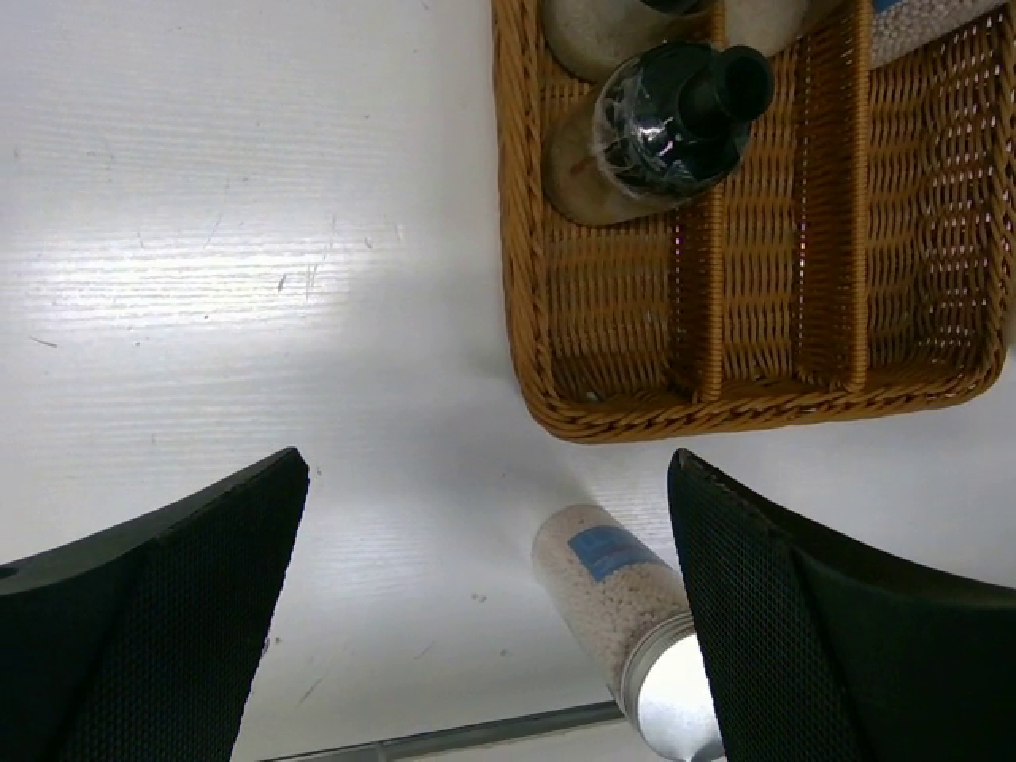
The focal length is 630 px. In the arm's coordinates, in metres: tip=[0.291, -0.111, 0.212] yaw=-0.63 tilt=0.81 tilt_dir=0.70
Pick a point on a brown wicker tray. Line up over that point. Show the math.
Brown wicker tray: at (819, 292)
Where the gripper would land: (408, 381)
Error right in the image ~ 0.234 m
Error up in the image ~ 0.051 m
Image right, in the arm's axes = (cos(yaw), sin(yaw)) = (cos(-0.63), sin(-0.63)) = (0.808, -0.589)
Image up, in the arm's axes = (-sin(yaw), cos(yaw)) = (0.589, 0.808)
Move = error right * image right + error up * image up = 0.234 * (0.808, -0.589) + 0.051 * (0.589, 0.808) = (0.219, -0.097) m
Goal = tip + move = (0.291, -0.111) + (0.219, -0.097) = (0.510, -0.208) m
Length of the move = sqrt(0.219**2 + (-0.097)**2) = 0.240 m
Lined up before moving (within 0.02 m)? 0.240 >= 0.02, so no
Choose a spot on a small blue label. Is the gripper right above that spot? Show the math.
Small blue label: at (605, 548)
Where the gripper would land: (408, 381)
Error right in the image ~ 0.092 m
Error up in the image ~ -0.080 m
Image right, in the arm's axes = (cos(yaw), sin(yaw)) = (cos(-0.63), sin(-0.63)) = (0.808, -0.589)
Image up, in the arm's axes = (-sin(yaw), cos(yaw)) = (0.589, 0.808)
Move = error right * image right + error up * image up = 0.092 * (0.808, -0.589) + (-0.080) * (0.589, 0.808) = (0.027, -0.119) m
Goal = tip + move = (0.291, -0.111) + (0.027, -0.119) = (0.318, -0.230) m
Length of the move = sqrt(0.027**2 + (-0.119)**2) = 0.122 m
Lined up (within 0.02 m)? 0.122 >= 0.02, so no
